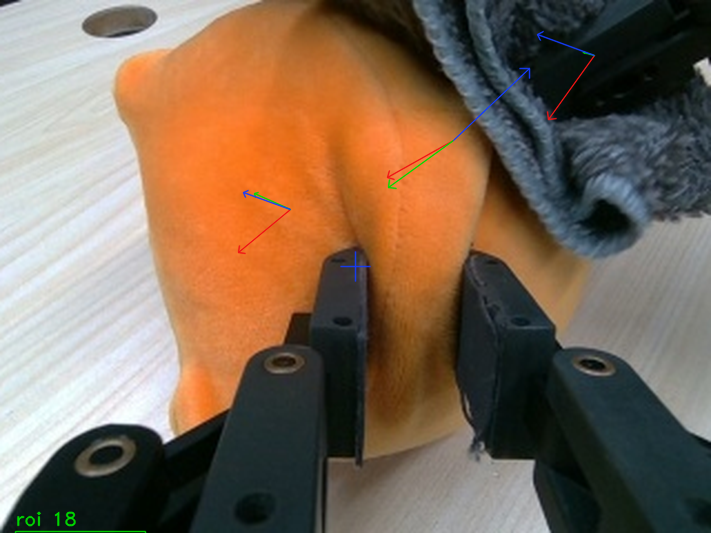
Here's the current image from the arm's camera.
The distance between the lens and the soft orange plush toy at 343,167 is 95 mm.
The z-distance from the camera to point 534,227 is 107 mm.
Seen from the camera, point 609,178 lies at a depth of 104 mm.
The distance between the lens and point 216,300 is 105 mm.
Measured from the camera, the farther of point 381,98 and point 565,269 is point 565,269.
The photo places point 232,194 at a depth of 107 mm.
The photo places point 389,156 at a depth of 91 mm.
